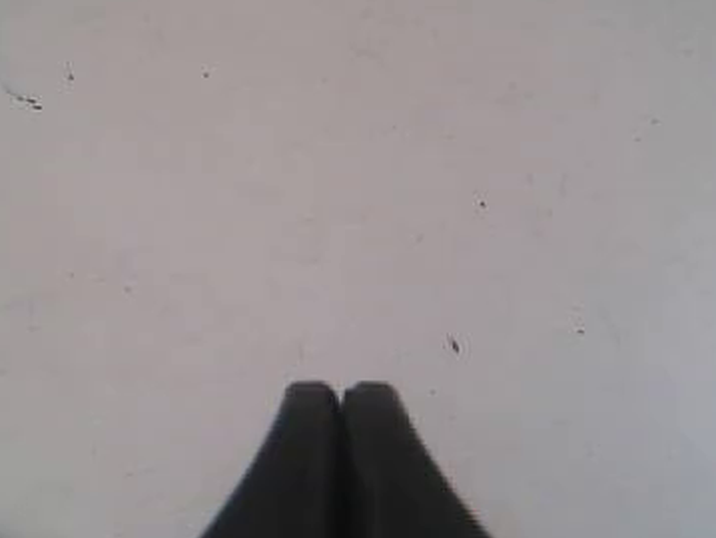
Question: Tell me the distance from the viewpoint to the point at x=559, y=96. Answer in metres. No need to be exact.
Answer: 0.32 m

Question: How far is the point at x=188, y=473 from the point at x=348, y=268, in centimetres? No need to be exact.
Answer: 7 cm

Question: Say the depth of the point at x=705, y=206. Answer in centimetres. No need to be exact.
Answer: 30 cm

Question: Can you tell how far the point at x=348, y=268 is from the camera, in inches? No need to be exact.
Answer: 10 in

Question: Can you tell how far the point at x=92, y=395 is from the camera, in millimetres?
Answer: 231 mm

